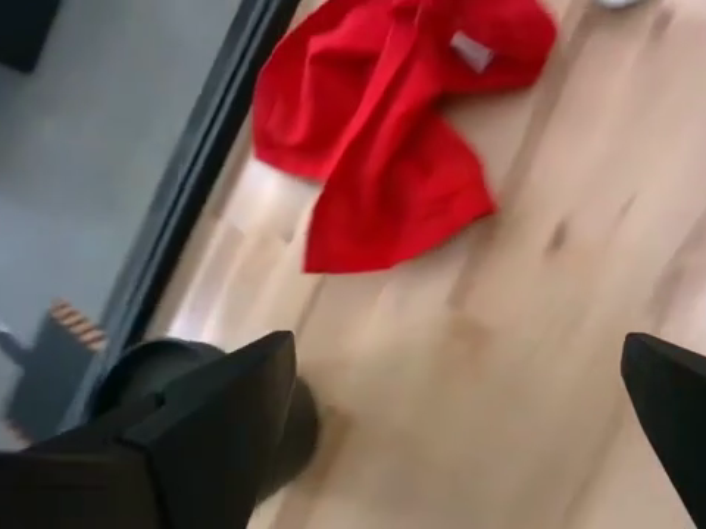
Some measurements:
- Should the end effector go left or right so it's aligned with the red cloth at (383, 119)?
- left
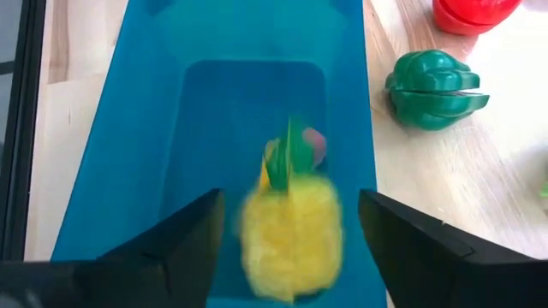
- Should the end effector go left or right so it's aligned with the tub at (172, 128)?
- left
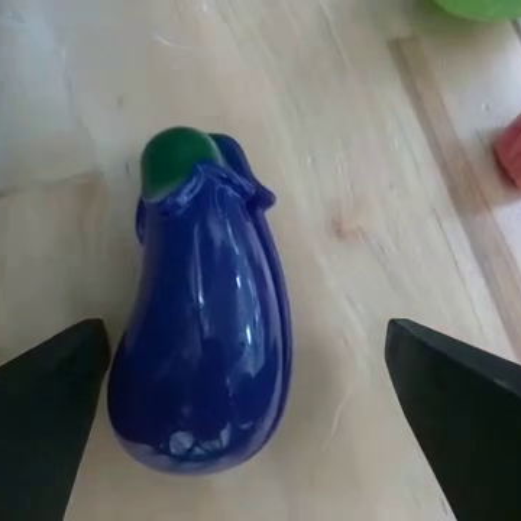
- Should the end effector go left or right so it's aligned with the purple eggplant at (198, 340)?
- left
